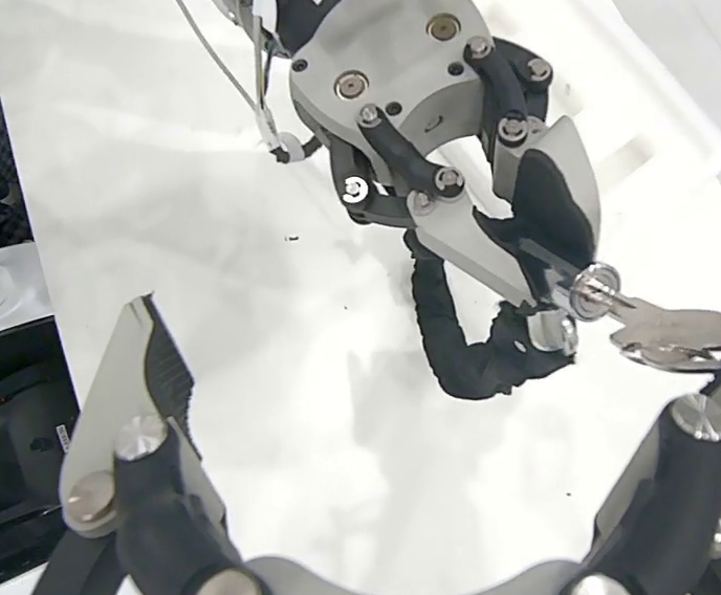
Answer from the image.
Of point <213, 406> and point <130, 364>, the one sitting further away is point <213, 406>.
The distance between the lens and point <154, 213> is 468 millimetres.
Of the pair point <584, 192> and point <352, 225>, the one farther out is point <352, 225>.
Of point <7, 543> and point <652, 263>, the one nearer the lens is point <652, 263>.
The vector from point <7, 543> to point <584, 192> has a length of 893 millimetres.
